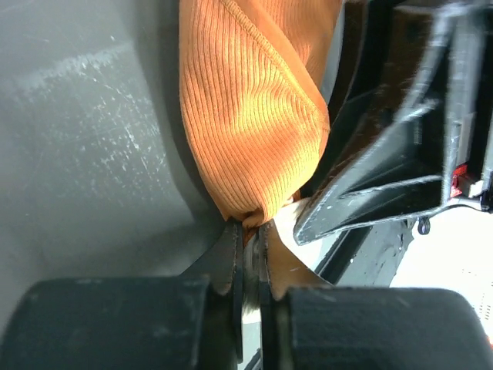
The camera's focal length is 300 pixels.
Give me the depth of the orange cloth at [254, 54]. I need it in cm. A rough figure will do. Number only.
10
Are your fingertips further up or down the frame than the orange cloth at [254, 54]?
down
